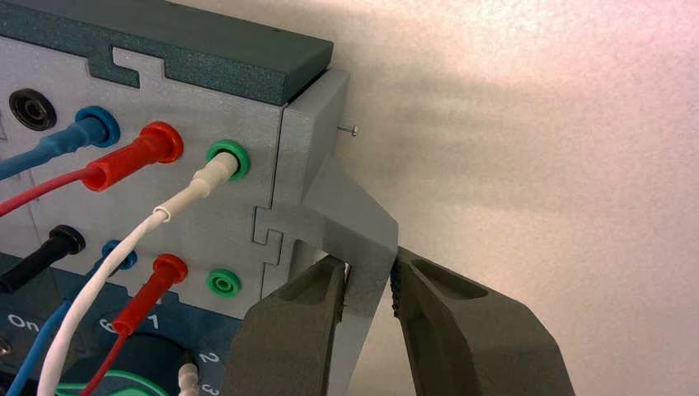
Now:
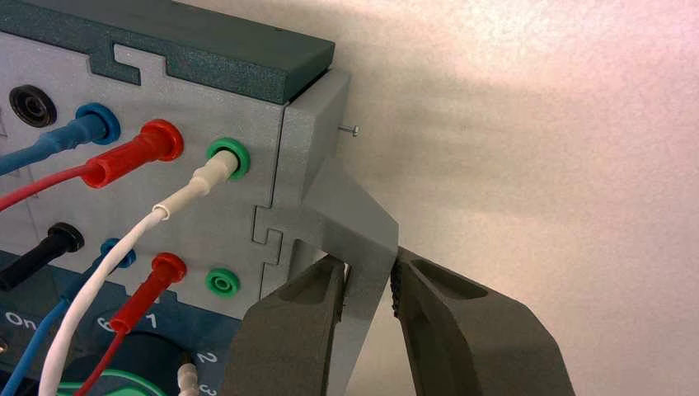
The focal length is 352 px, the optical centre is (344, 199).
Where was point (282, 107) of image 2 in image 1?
[281, 108]
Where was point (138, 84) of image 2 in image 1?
[137, 87]
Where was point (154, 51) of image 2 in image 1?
[153, 54]
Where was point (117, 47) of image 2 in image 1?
[116, 50]
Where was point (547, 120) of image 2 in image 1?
[547, 117]
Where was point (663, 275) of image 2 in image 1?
[662, 269]
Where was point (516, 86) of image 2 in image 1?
[515, 83]
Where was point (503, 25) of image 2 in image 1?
[502, 22]
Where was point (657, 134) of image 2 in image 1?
[655, 130]
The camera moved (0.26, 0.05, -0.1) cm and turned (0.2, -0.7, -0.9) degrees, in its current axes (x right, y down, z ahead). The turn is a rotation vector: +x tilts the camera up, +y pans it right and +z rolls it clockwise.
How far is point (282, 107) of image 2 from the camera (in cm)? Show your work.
Same point in image 1: (281, 108)
Lens distortion: small
Corrected for the turn = (281, 108) rotated by (-0.2, 0.7, 0.9) degrees = (287, 109)
Parallax in x = 287 - 282 = 5 px, too small to triangulate
Depth by eye ≈ 10.7 cm
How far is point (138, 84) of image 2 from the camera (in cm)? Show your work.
Same point in image 1: (137, 87)
Lens distortion: small
Corrected for the turn = (137, 87) rotated by (-0.2, 0.7, 0.9) degrees = (145, 86)
Parallax in x = 145 - 138 = 7 px, too small to triangulate
Depth by eye ≈ 11.1 cm
